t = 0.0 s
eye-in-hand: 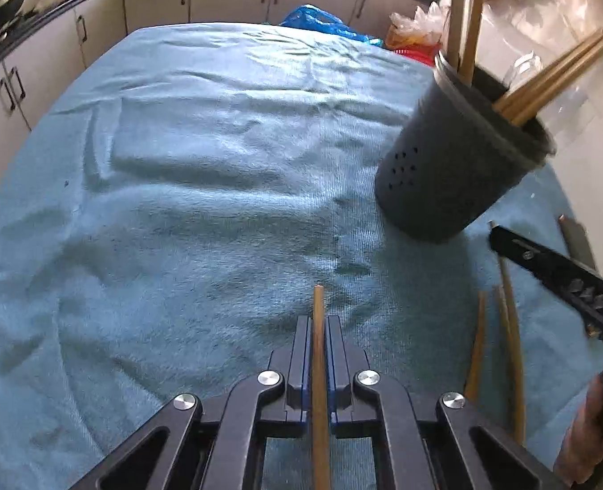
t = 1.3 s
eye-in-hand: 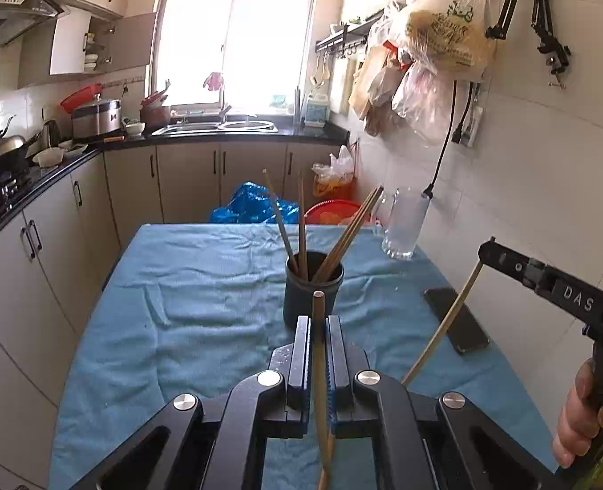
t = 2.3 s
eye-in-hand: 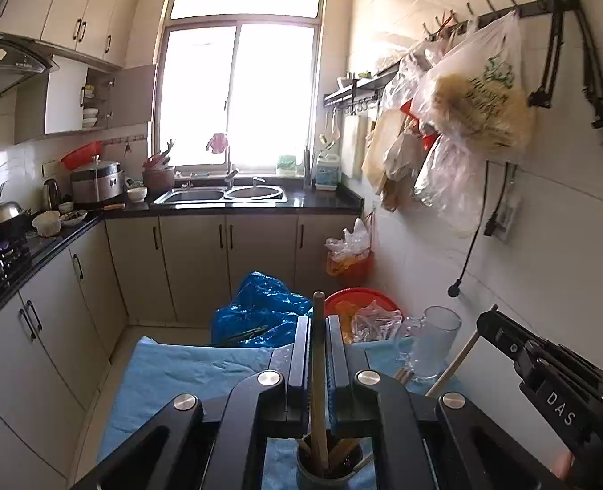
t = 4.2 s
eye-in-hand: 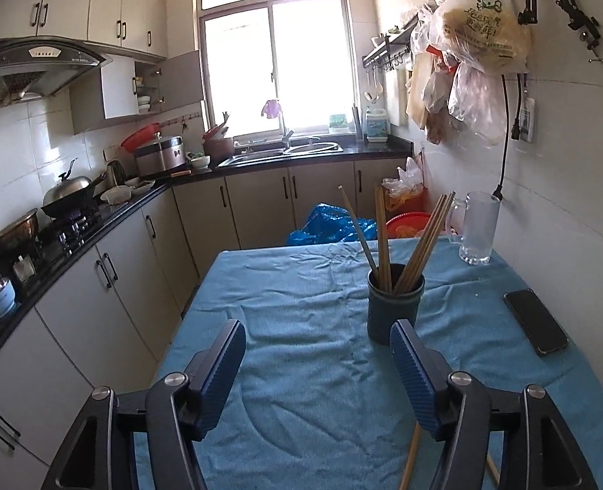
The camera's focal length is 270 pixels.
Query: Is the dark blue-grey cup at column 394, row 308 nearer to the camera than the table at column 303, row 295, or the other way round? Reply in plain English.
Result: The dark blue-grey cup is nearer.
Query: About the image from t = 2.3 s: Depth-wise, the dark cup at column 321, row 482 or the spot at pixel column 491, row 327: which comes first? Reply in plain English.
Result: The spot at pixel column 491, row 327.
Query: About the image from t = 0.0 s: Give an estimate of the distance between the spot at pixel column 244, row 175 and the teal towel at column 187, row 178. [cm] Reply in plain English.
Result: It comes to 3.7 centimeters.
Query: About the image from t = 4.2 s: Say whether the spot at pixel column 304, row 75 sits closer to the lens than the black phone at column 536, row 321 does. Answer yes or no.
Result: No.
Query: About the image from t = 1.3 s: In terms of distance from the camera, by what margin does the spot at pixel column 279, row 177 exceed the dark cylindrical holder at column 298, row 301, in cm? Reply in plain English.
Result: Looks like 115.3 centimeters.
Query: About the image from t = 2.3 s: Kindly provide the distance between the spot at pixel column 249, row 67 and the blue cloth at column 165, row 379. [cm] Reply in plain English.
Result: Close to 190.6 centimeters.
